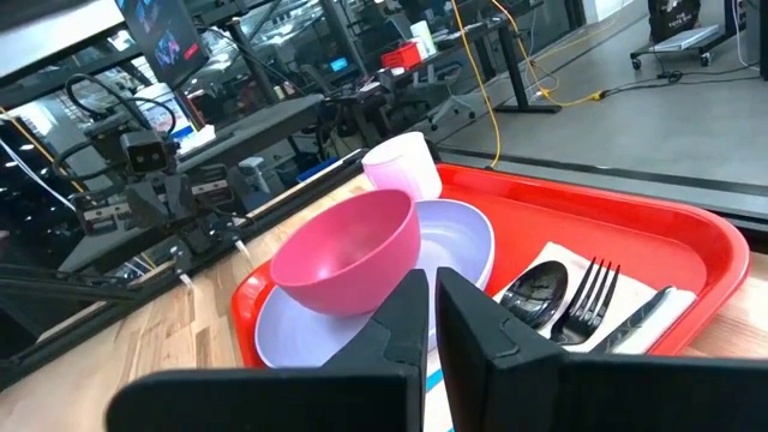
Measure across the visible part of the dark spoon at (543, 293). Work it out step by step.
True span ≈ 3.5 cm
Opposite edges: (521, 276), (558, 305)
Apparent span = √((558 − 521)² + (305 − 276)²) = 47 px
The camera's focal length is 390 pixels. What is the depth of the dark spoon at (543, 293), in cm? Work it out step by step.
Distance = focal length × true span / apparent span = 390 × 3.5 / 47 = 29.0 cm
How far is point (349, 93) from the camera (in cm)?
266.4
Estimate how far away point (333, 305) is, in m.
0.322
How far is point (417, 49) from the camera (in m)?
2.585
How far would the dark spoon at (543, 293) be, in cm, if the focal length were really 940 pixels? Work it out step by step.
Distance = focal length × true span / apparent span = 940 × 3.5 / 47 = 70.0 cm
